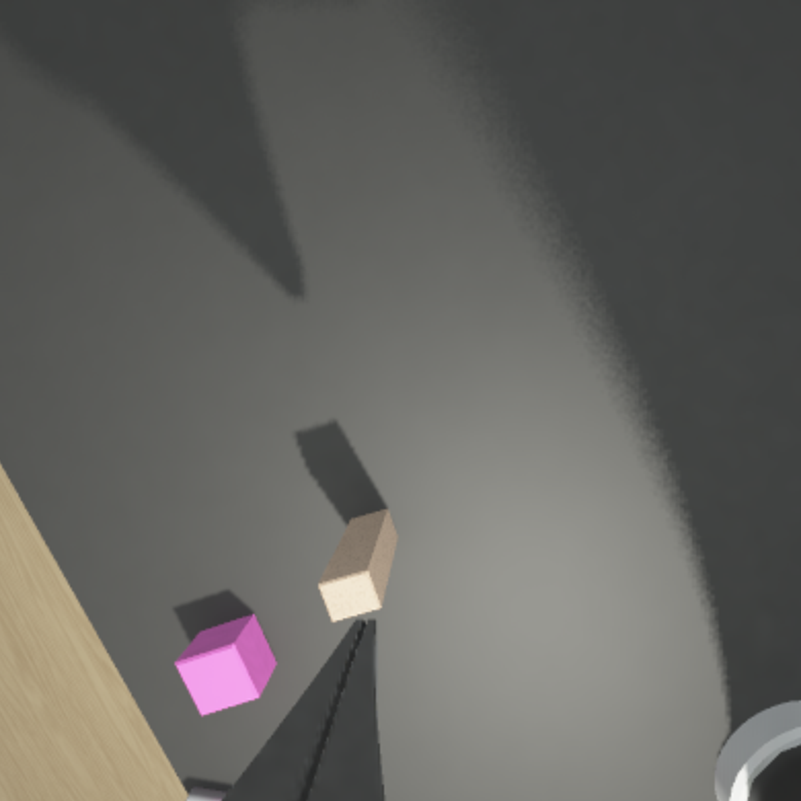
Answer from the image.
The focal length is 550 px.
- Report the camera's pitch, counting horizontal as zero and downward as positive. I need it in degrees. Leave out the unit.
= 82
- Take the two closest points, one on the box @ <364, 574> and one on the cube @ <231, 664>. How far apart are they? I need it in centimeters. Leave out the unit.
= 6.5
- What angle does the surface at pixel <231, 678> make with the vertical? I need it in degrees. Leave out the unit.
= 90
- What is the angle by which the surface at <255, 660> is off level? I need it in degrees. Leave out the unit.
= 90
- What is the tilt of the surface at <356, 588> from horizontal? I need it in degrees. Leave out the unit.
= 1
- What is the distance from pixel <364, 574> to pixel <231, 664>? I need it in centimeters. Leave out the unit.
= 10.3
